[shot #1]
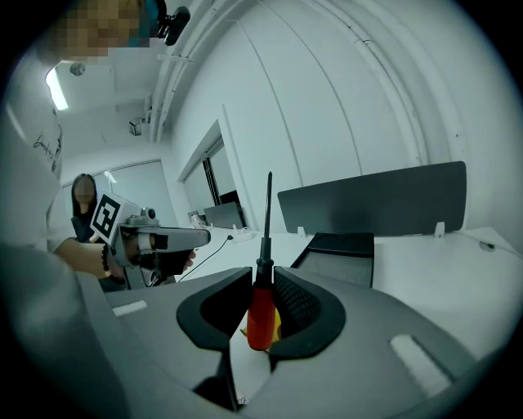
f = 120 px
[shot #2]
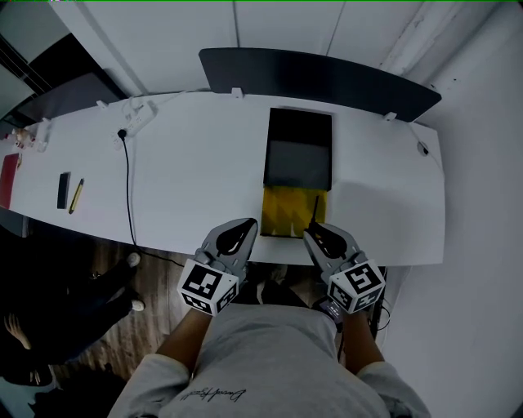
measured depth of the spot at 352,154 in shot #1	45.4 cm
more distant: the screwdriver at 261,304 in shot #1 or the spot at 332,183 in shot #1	the spot at 332,183 in shot #1
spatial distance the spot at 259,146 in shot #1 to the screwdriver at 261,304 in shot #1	84.1 cm
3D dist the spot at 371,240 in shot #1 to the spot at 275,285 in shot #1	36.2 cm
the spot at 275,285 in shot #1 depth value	9.9 cm
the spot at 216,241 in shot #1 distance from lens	91.6 cm
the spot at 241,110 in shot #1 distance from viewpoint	77.8 cm
